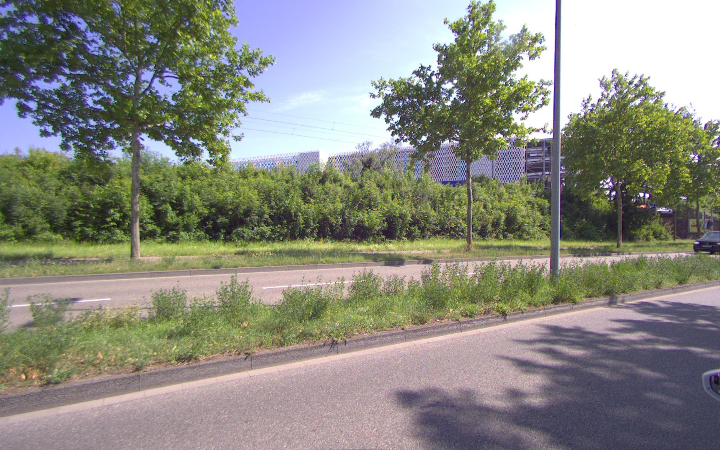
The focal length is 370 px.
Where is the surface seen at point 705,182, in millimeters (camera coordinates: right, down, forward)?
(31210, -3924, 33656)

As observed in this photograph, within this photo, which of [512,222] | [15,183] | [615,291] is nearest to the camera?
[615,291]

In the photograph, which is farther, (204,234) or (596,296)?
(204,234)

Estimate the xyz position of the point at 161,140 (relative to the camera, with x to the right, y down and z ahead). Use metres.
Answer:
(-8.27, -3.46, 15.20)

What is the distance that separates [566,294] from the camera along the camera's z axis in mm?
7008

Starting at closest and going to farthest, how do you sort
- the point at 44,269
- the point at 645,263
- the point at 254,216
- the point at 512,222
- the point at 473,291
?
the point at 473,291, the point at 44,269, the point at 645,263, the point at 254,216, the point at 512,222

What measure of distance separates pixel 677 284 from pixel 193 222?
933 inches

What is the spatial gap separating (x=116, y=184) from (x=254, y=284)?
52.9 ft

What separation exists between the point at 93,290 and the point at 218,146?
267 inches

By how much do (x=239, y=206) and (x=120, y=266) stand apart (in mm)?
14085

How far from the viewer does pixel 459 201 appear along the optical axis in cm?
3563

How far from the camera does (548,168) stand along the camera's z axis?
805 cm

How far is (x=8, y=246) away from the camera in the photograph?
591 inches

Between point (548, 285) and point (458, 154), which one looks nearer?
point (548, 285)

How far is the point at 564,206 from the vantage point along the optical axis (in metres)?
47.6

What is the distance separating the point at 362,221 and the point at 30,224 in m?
18.9

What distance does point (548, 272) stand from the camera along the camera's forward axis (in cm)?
807

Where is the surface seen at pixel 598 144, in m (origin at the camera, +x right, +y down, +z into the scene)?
(15.42, -5.20, 24.13)

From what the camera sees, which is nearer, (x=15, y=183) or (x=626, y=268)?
(x=626, y=268)

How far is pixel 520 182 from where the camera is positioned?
46.8m

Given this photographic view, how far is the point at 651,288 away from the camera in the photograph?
27.9 ft

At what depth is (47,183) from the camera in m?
21.6

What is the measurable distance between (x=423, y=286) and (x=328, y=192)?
26.2 meters
